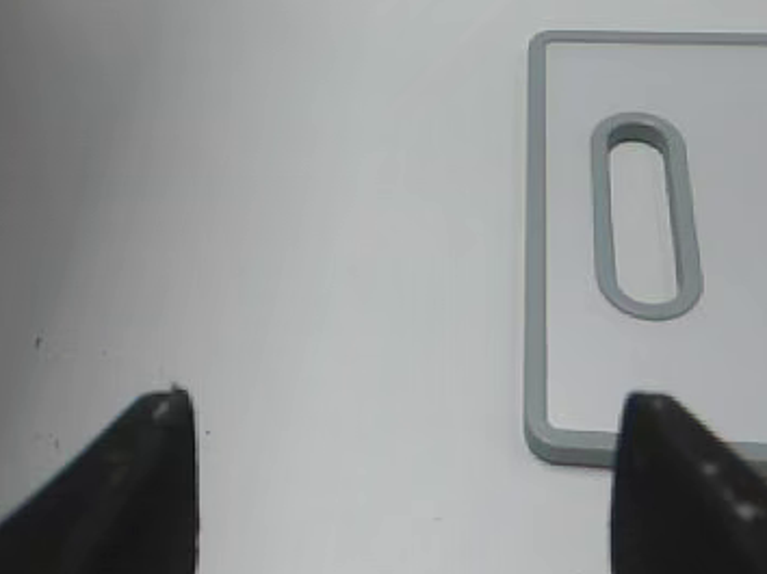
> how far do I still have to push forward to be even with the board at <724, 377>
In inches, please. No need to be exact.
10 in
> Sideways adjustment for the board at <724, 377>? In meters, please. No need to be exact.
0.12 m right
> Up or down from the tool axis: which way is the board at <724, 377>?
down
